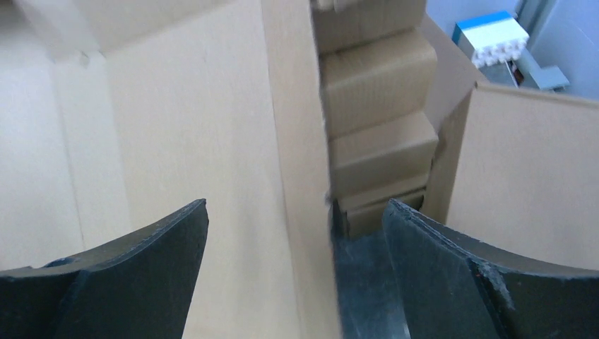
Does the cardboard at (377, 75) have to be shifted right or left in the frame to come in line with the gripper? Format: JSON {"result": "left"}
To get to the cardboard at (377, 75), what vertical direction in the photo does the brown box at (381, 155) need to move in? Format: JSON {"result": "up"}
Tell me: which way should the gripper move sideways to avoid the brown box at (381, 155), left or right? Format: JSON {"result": "left"}
